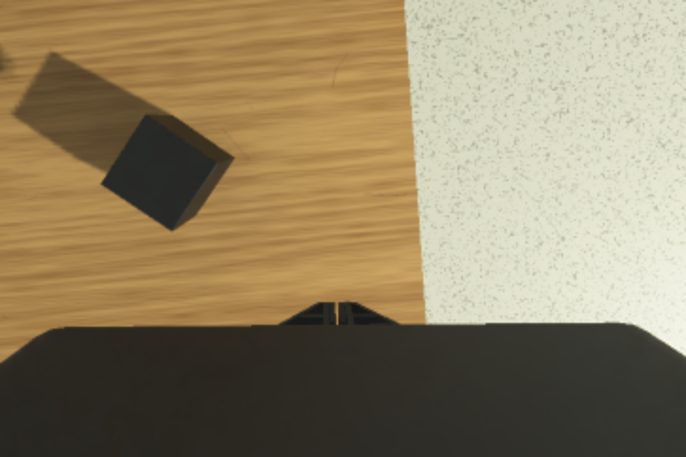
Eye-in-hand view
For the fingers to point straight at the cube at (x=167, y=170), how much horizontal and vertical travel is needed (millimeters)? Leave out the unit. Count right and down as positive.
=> -71, -38
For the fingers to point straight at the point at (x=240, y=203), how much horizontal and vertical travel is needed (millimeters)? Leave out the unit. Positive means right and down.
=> -46, -18
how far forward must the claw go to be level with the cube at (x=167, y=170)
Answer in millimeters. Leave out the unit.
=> 66
